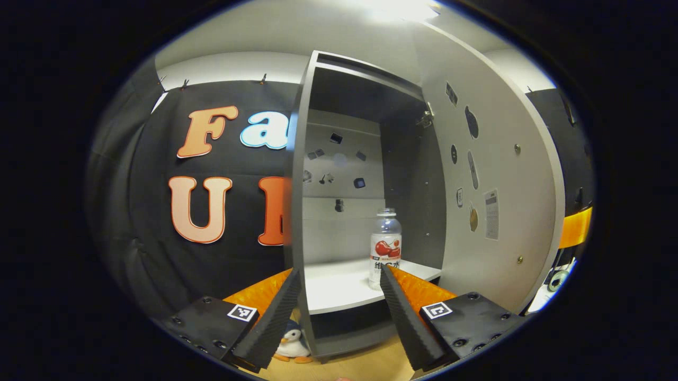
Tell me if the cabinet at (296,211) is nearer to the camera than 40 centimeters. yes
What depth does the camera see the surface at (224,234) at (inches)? 21.4 inches or so.
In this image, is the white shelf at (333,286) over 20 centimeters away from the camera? yes
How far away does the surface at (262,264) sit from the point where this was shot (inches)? The camera is 22.9 inches from the surface at (262,264).
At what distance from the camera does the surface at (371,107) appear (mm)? Estimated at 546 millimeters.
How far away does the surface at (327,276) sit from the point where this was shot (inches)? The camera is 15.9 inches from the surface at (327,276).
